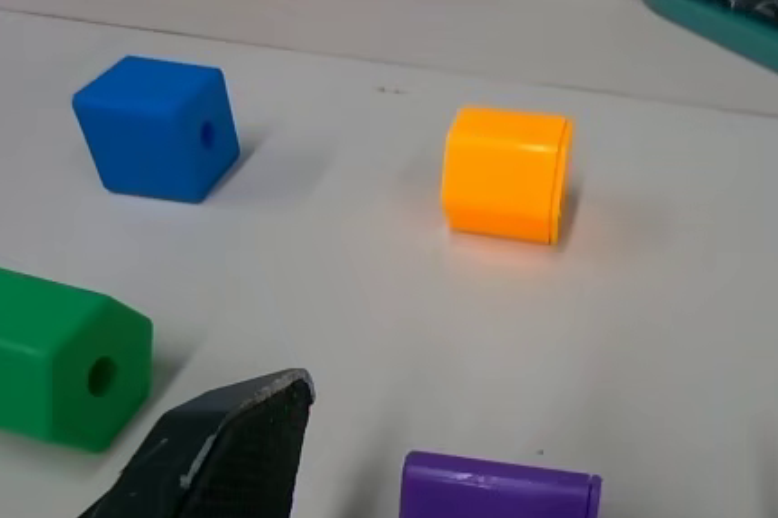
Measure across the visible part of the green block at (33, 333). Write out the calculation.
Actual span ≈ 2.7 cm
Edge pixels: (9, 427), (47, 280)
Span in the image = √((47 − 9)² + (427 − 280)²) = 152 px
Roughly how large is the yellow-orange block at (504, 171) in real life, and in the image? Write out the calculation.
Actual span ≈ 3.2 cm
Edge pixels: (497, 235), (512, 110)
Span in the image = √((512 − 497)² + (235 − 110)²) = 126 px
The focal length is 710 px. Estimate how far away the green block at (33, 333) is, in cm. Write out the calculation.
Depth = focal length × actual span / span in the image = 710 × 2.7 / 152 = 12.6 cm
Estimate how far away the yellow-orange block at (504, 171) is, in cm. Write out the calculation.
Depth = focal length × actual span / span in the image = 710 × 3.2 / 126 = 18.0 cm
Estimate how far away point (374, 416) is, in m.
0.14
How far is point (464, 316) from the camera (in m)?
0.17
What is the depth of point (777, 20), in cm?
29.5
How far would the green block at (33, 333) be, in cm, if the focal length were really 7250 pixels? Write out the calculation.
Depth = focal length × actual span / span in the image = 7250 × 2.7 / 152 = 128.8 cm
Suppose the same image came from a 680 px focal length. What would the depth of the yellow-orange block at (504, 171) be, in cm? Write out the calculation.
Depth = focal length × actual span / span in the image = 680 × 3.2 / 126 = 17.3 cm
